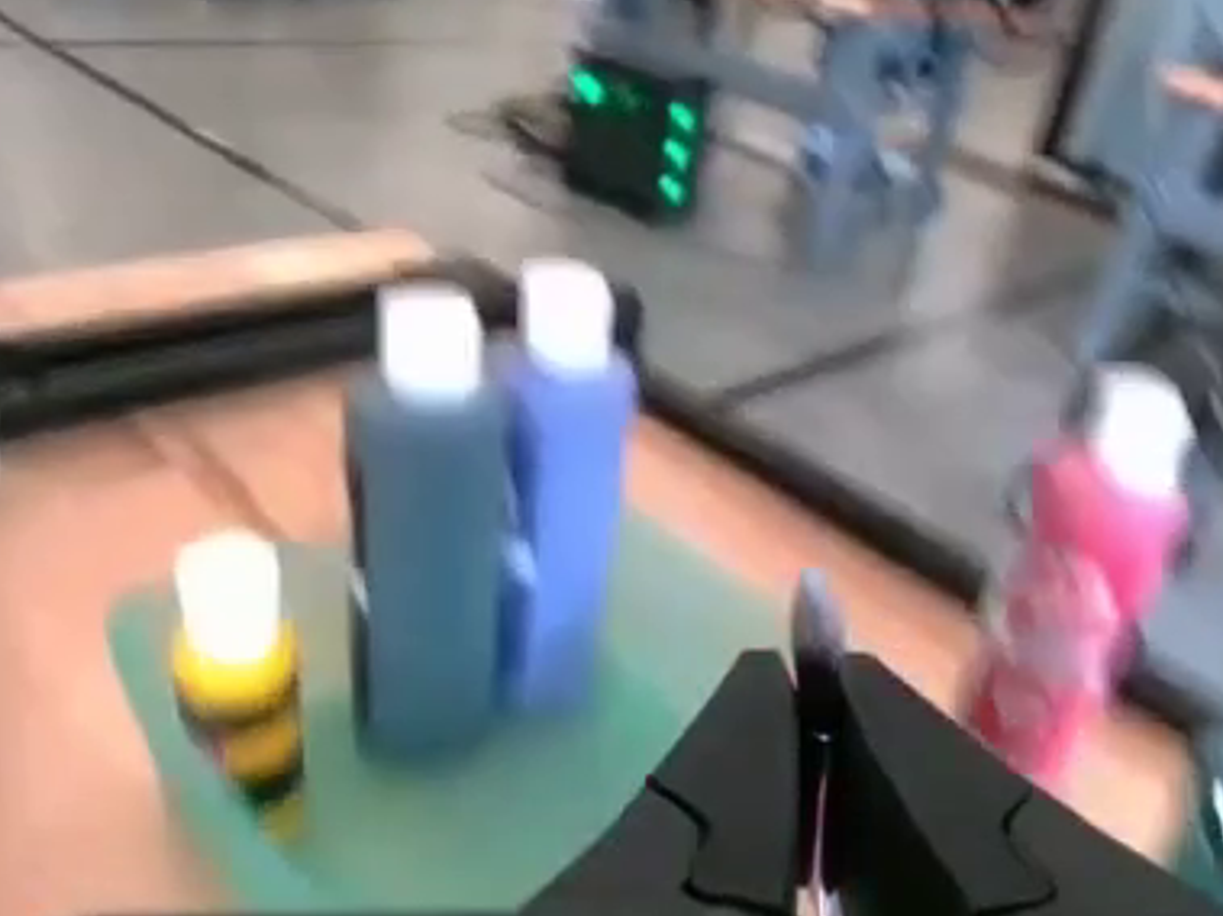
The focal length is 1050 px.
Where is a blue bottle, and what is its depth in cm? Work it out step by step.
Pixel: (424, 420)
Edge pixels: (351, 522), (509, 518)
Size in the image = √((509 − 351)² + (522 − 518)²) = 158 px
Actual size ≈ 5.0 cm
Distance = focal length × actual size / size in the image = 1050 × 5.0 / 158 = 33.2 cm
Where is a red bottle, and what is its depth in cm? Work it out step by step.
Pixel: (1085, 578)
Edge pixels: (1021, 546), (1152, 602)
Size in the image = √((1152 − 1021)² + (602 − 546)²) = 142 px
Actual size ≈ 4.8 cm
Distance = focal length × actual size / size in the image = 1050 × 4.8 / 142 = 35.5 cm
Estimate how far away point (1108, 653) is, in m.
0.366
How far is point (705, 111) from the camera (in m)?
3.381
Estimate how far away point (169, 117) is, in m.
3.578
